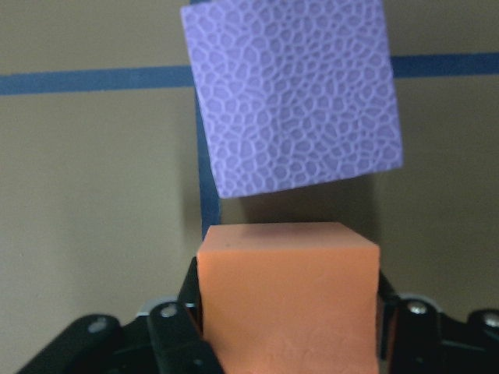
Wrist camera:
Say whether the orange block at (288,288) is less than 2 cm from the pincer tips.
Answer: nope
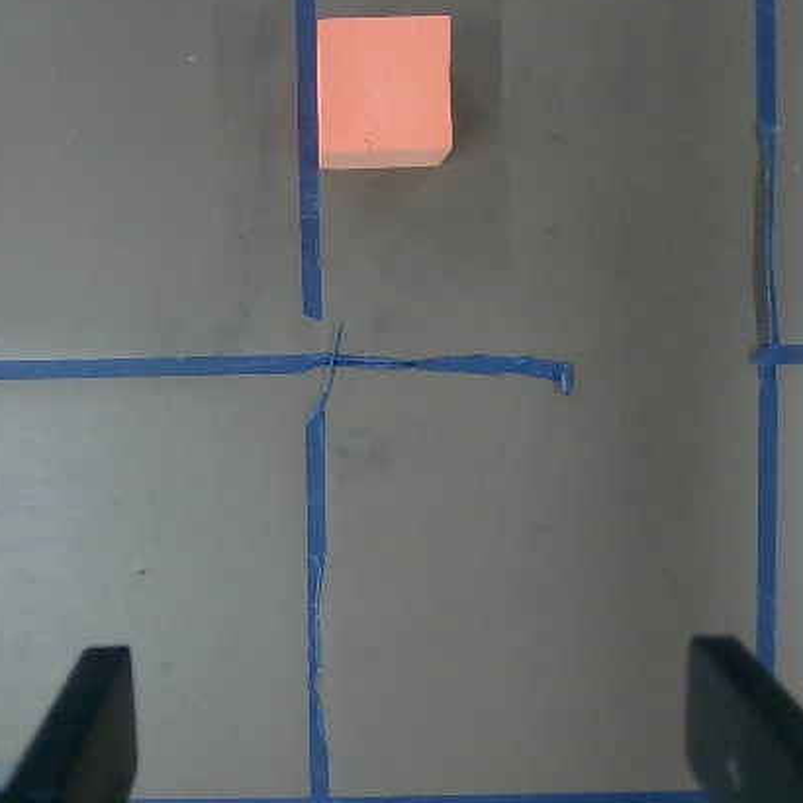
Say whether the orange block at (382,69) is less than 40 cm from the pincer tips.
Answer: yep
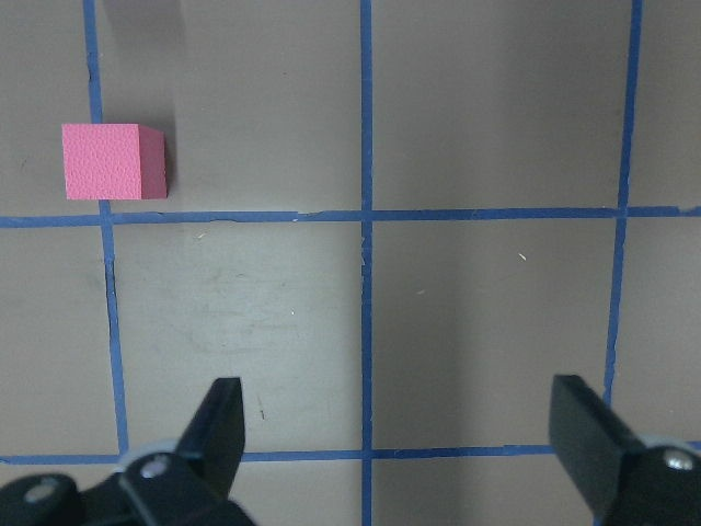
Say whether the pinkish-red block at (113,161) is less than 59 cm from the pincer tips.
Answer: yep
